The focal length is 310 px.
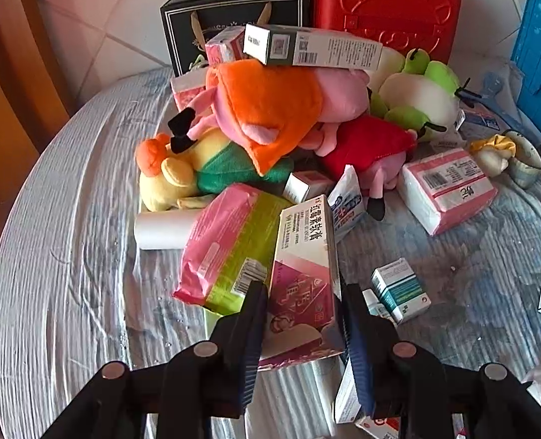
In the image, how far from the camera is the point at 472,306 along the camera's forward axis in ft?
0.95

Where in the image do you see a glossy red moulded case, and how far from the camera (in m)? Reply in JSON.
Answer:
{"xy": [383, 9], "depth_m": 0.443}

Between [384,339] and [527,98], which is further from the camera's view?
[527,98]

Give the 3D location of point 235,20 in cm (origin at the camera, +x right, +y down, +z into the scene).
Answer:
(-7.5, -37.3, 49.4)

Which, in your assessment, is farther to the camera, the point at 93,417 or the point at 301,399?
the point at 301,399

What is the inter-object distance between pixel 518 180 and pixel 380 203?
0.887 ft

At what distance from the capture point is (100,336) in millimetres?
306

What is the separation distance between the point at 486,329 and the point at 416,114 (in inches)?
11.65

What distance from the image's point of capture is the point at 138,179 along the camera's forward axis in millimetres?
442

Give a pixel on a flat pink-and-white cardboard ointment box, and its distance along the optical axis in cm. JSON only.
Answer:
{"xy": [305, 275], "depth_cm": 12.6}

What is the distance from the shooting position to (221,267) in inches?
11.42

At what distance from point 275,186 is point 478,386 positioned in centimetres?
32.3

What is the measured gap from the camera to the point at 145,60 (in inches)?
25.67

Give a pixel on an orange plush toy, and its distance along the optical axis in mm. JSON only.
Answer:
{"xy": [267, 110], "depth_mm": 268}

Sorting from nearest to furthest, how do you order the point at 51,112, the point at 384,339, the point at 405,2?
the point at 384,339
the point at 405,2
the point at 51,112

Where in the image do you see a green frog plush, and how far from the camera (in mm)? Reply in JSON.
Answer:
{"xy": [423, 95], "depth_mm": 370}

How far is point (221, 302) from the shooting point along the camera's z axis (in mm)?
288

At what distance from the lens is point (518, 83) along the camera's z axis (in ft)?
1.77

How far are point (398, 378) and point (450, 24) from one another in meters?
0.66

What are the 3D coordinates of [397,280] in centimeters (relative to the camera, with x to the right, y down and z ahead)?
(12.5, 6.2, 28.6)

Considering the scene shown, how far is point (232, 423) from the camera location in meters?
0.25
